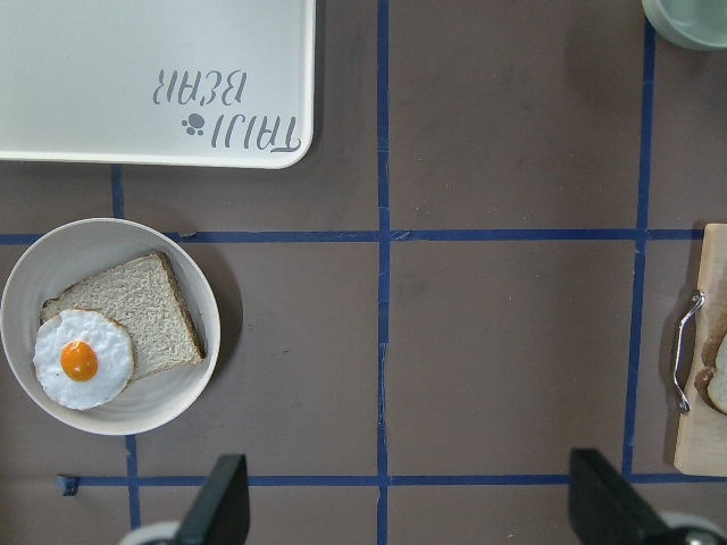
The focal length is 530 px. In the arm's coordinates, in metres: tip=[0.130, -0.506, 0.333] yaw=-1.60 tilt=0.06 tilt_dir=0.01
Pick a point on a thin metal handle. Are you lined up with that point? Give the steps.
Thin metal handle: pixel (698, 298)
Where the gripper would land: (380, 314)
Offset right in the picture: about 0.295 m
Offset up in the picture: about 0.010 m
Picture right, in the arm's axes = (cos(yaw), sin(yaw)) = (cos(-1.60), sin(-1.60)) = (-0.029, -1.000)
Picture up, in the arm's axes = (-sin(yaw), cos(yaw)) = (1.000, -0.029)
Move = offset right * picture right + offset up * picture up = 0.295 * (-0.029, -1.000) + 0.010 * (1.000, -0.029) = (0.001, -0.295) m
Target = tip + move = (0.130, -0.506) + (0.001, -0.295) = (0.131, -0.801) m
Distance to move = sqrt(0.001^2 + (-0.295)^2) = 0.295 m
Lined up (within 0.02 m)? 0.295 >= 0.02, so no
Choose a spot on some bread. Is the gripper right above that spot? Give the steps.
Bread: pixel (138, 294)
Where the gripper would land: (380, 314)
Offset right in the picture: about -0.220 m
Offset up in the picture: about 0.026 m
Picture right, in the arm's axes = (cos(yaw), sin(yaw)) = (cos(-1.60), sin(-1.60)) = (-0.029, -1.000)
Picture up, in the arm's axes = (-sin(yaw), cos(yaw)) = (1.000, -0.029)
Move = offset right * picture right + offset up * picture up = -0.220 * (-0.029, -1.000) + 0.026 * (1.000, -0.029) = (0.032, 0.219) m
Target = tip + move = (0.130, -0.506) + (0.032, 0.219) = (0.162, -0.287) m
Distance to move = sqrt(0.032^2 + 0.219^2) = 0.221 m
Lined up (within 0.02 m)? 0.221 >= 0.02, so no
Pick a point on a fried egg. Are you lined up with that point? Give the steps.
Fried egg: pixel (84, 354)
Where the gripper would land: (380, 314)
Offset right in the picture: about -0.266 m
Offset up in the picture: about -0.027 m
Picture right, in the arm's axes = (cos(yaw), sin(yaw)) = (cos(-1.60), sin(-1.60)) = (-0.029, -1.000)
Picture up, in the arm's axes = (-sin(yaw), cos(yaw)) = (1.000, -0.029)
Move = offset right * picture right + offset up * picture up = -0.266 * (-0.029, -1.000) + (-0.027) * (1.000, -0.029) = (-0.019, 0.267) m
Target = tip + move = (0.130, -0.506) + (-0.019, 0.267) = (0.111, -0.239) m
Distance to move = sqrt((-0.019)^2 + 0.267^2) = 0.268 m
Lined up (within 0.02 m)? 0.268 >= 0.02, so no
